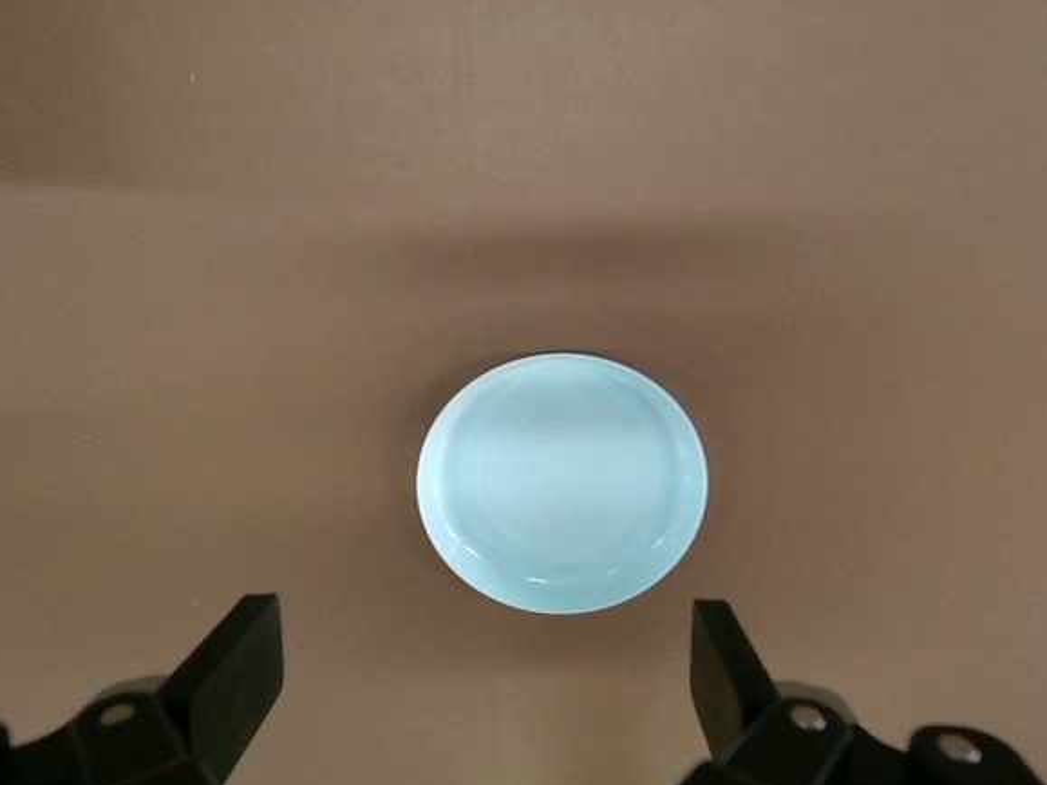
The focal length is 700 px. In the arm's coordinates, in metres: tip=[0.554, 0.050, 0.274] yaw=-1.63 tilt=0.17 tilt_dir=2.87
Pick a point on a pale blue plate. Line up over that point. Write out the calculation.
Pale blue plate: at (565, 469)
Where the gripper would land: (533, 334)
Gap right in the image ≈ 0.020 m
Gap up in the image ≈ -0.091 m
Image right, in the arm's axes = (cos(yaw), sin(yaw)) = (cos(-1.63), sin(-1.63)) = (-0.059, -0.998)
Image up, in the arm's axes = (-sin(yaw), cos(yaw)) = (0.998, -0.059)
Move = gap right × image right + gap up × image up = 0.020 × (-0.059, -0.998) + (-0.091) × (0.998, -0.059) = (-0.092, -0.015) m
Goal = tip + move = (0.554, 0.050) + (-0.092, -0.015) = (0.462, 0.035) m
Length of the move = √((-0.092)² + (-0.015)²) = 0.093 m
Lined up before moving (within 0.02 m)? 0.093 ≥ 0.02, so no
